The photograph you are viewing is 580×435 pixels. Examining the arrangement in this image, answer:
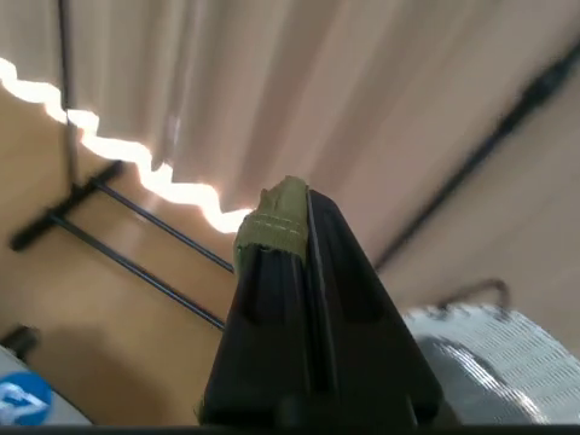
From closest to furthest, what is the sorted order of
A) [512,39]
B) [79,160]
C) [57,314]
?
[512,39] < [57,314] < [79,160]

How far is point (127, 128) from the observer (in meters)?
1.149

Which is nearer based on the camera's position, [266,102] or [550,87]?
[550,87]

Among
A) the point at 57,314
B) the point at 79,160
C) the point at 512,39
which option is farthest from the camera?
the point at 79,160

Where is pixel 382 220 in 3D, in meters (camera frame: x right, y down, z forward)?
(0.245, 0.008, 1.070)

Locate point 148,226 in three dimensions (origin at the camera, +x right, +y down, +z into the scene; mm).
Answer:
(-400, 25, 1091)

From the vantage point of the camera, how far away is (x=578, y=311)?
1.053m

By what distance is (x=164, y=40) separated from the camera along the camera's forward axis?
91.2 centimetres

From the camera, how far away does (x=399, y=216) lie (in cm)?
103.7

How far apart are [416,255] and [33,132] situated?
118.6 cm

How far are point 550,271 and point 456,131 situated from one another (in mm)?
456

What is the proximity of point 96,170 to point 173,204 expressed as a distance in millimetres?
250

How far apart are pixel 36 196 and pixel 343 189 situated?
82.4 cm

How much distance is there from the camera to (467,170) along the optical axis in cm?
88.1

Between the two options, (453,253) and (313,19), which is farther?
(453,253)

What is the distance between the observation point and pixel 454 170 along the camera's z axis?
89.2 centimetres

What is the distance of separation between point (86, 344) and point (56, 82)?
78.3 centimetres

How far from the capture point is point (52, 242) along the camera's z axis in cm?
97.4

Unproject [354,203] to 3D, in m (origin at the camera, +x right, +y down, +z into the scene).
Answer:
(0.170, -0.037, 1.060)

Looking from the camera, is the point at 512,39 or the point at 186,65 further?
the point at 186,65

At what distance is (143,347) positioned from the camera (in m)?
0.901

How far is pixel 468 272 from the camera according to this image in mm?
1090

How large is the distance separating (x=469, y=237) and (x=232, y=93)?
0.689 m
